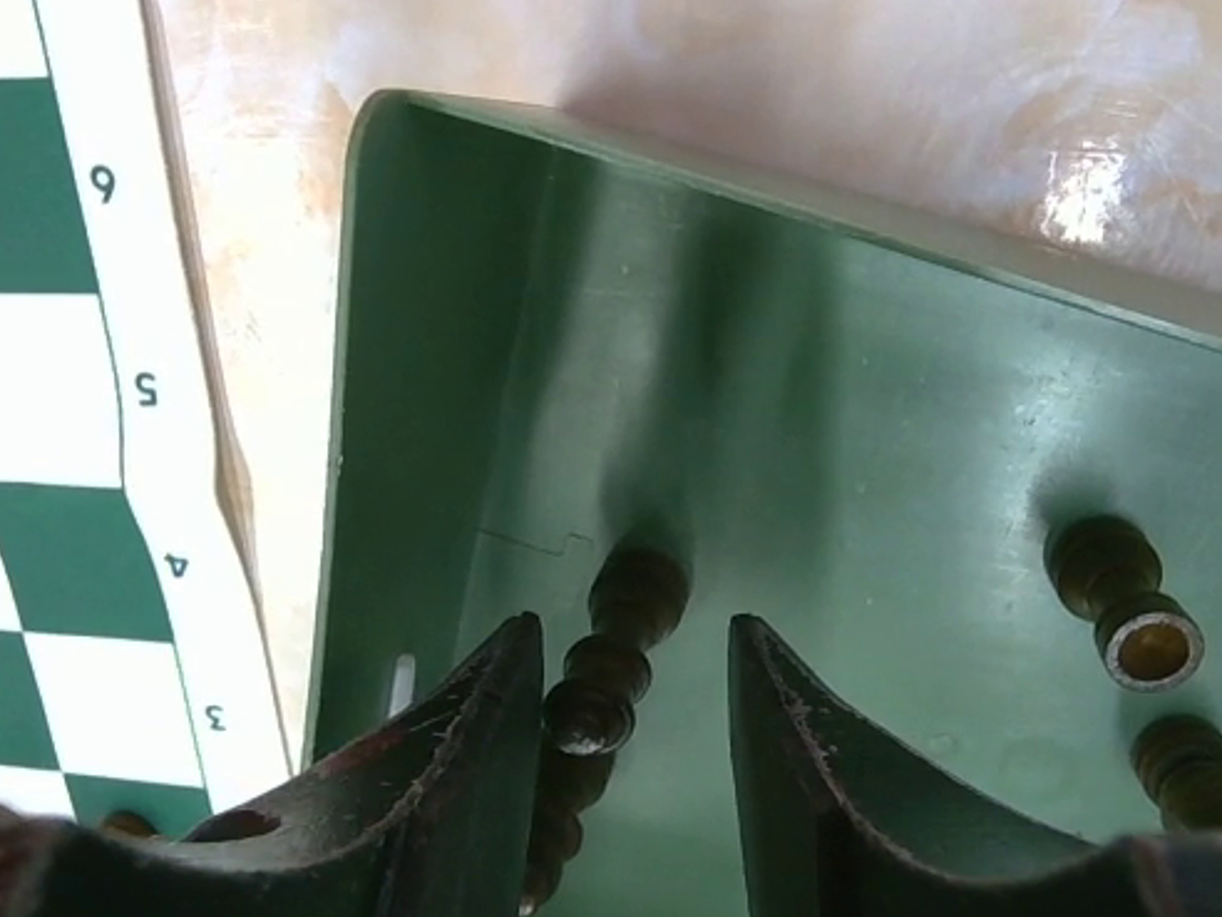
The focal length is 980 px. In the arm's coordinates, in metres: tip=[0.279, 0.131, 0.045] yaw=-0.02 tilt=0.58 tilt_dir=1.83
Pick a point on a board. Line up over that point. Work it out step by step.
Board: at (68, 664)
Where the gripper would land: (636, 637)
Gap right in the picture ≈ -0.134 m
Gap up in the picture ≈ -0.035 m
Picture right, in the arm's axes = (cos(yaw), sin(yaw)) = (cos(-0.02), sin(-0.02)) = (1.000, -0.020)
Picture up, in the arm's axes = (-sin(yaw), cos(yaw)) = (0.020, 1.000)
Move = gap right * picture right + gap up * picture up = -0.134 * (1.000, -0.020) + (-0.035) * (0.020, 1.000) = (-0.135, -0.032) m
Goal = tip + move = (0.279, 0.131) + (-0.135, -0.032) = (0.144, 0.099) m
Length of the move = sqrt((-0.135)^2 + (-0.032)^2) = 0.139 m
Already lined up (within 0.02 m)? 0.139 >= 0.02, so no
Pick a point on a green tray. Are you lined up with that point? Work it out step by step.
Green tray: at (607, 334)
Where the gripper would land: (636, 637)
Gap right in the picture ≈ -0.011 m
Gap up in the picture ≈ 0.042 m
Picture right, in the arm's axes = (cos(yaw), sin(yaw)) = (cos(-0.02), sin(-0.02)) = (1.000, -0.020)
Picture up, in the arm's axes = (-sin(yaw), cos(yaw)) = (0.020, 1.000)
Move = gap right * picture right + gap up * picture up = -0.011 * (1.000, -0.020) + 0.042 * (0.020, 1.000) = (-0.010, 0.042) m
Goal = tip + move = (0.279, 0.131) + (-0.010, 0.042) = (0.269, 0.173) m
Length of the move = sqrt((-0.010)^2 + 0.042^2) = 0.043 m
Lined up (within 0.02 m)? 0.043 >= 0.02, so no
